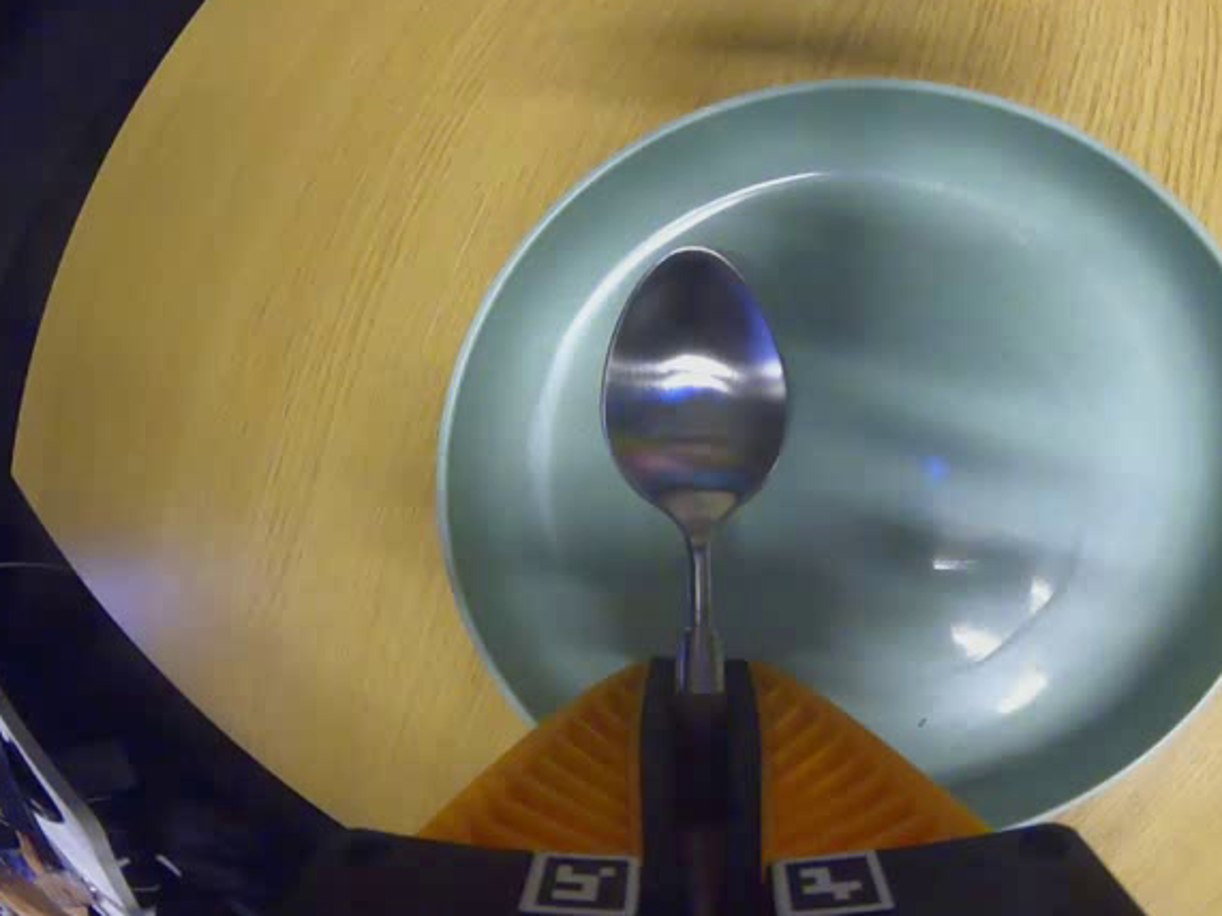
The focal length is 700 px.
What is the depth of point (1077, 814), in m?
0.14
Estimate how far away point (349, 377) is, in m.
0.21
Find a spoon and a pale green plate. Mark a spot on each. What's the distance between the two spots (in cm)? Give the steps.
Spoon: pixel (698, 377), depth ≈ 14.5 cm
Pale green plate: pixel (1002, 548), depth ≈ 15.2 cm
Offset in the image plane ≈ 8.4 cm
Depth offset = 15.2 - 14.5 = 0.7 cm
Total distance = sqrt(offset in the image plane^2 + depth offset^2) = sqrt(8.4^2 + 0.7^2) = 8.4 cm
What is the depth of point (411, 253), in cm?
21.3
